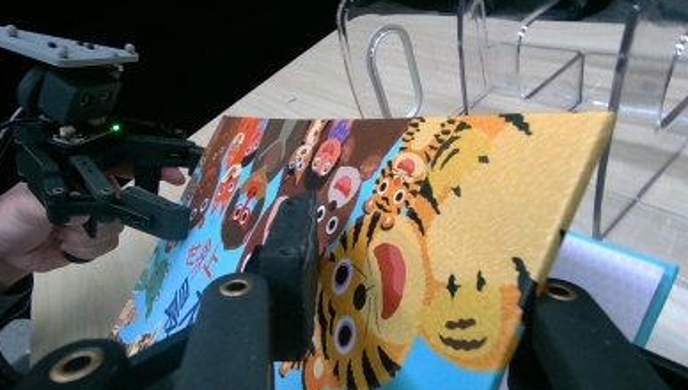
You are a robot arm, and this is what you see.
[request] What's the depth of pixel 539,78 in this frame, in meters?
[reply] approx. 0.342 meters
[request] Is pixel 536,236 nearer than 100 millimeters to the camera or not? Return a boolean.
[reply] true
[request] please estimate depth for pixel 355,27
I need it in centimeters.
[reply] approx. 25.5 centimeters
